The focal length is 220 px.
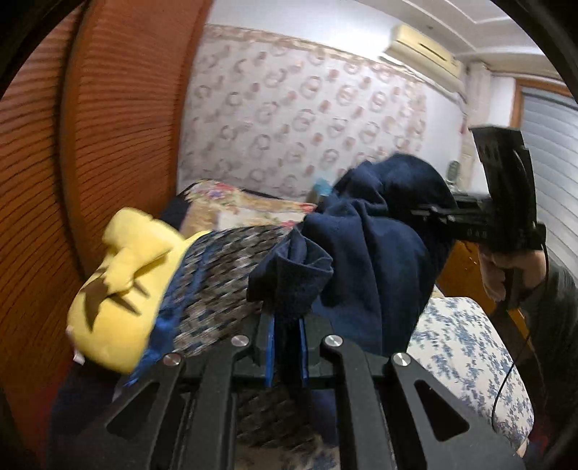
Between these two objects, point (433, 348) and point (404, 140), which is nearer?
point (433, 348)

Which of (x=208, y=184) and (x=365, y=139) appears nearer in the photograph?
(x=208, y=184)

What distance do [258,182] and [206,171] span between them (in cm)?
49.6

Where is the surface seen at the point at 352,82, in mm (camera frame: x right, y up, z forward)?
(562, 1369, 1519)

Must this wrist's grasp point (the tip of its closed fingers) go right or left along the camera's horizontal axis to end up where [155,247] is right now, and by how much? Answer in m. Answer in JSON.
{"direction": "left", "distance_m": 0.282}

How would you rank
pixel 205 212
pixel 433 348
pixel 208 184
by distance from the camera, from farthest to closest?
pixel 208 184 > pixel 205 212 > pixel 433 348

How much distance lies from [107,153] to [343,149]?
1.819 meters

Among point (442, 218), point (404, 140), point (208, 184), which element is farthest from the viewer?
point (404, 140)

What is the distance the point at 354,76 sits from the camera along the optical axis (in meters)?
1.484

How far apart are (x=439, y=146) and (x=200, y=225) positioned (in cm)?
233.0

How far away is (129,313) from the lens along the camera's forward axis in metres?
0.310

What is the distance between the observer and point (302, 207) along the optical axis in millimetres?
1358

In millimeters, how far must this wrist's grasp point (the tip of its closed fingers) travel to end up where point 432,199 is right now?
176

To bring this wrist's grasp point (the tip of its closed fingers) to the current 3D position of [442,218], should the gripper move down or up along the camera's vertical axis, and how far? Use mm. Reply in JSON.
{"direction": "up", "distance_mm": 55}

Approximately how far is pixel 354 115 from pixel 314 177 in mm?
693

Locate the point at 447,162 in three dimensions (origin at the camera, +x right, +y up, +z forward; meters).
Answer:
(1.740, 0.854, 1.852)

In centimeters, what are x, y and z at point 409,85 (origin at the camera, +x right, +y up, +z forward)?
(114.2, 145.3, 146.9)

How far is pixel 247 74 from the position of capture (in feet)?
4.783

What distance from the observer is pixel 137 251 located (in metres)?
0.373

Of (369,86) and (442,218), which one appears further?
(369,86)

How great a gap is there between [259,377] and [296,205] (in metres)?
1.334

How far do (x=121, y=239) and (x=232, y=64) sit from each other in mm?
1802

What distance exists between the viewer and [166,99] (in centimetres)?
70.5

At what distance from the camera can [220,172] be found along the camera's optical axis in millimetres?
1905

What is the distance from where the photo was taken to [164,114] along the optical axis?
29.03 inches

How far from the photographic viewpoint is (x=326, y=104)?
1.637 m

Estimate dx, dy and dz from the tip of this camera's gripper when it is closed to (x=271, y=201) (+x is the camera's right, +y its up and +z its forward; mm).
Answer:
(-94, 277, 1209)
